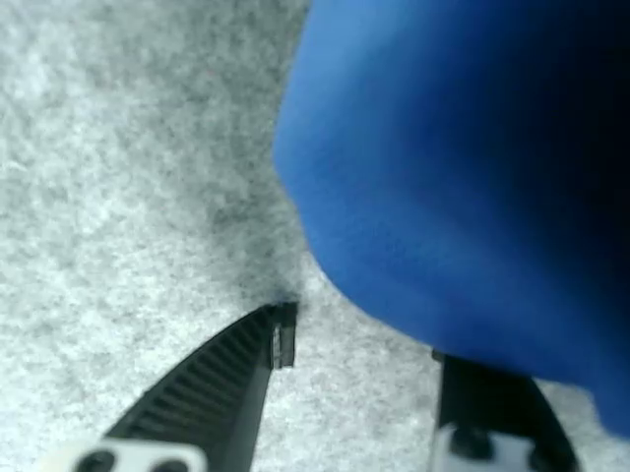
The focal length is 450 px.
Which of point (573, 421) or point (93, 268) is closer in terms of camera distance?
point (93, 268)

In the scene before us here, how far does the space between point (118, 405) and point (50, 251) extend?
69 mm

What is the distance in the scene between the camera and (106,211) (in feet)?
0.385

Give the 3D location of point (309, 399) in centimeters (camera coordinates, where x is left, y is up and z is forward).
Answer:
(-0.1, -5.9, 16.0)

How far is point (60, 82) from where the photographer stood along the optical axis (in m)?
0.098

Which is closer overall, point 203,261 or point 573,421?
point 203,261

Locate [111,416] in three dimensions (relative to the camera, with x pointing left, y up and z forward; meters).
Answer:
(0.071, -0.067, 0.165)

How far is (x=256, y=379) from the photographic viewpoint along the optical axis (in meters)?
0.108

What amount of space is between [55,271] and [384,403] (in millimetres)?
118

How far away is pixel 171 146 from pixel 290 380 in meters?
0.088

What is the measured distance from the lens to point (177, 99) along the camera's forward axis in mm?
101

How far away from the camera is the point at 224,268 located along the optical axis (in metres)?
0.131

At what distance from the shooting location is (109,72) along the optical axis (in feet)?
0.320

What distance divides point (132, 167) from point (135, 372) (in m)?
0.080

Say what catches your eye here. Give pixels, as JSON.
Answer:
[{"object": "blue shirt", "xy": [442, 177]}]

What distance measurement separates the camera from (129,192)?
11.4cm

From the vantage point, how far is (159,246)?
0.124m
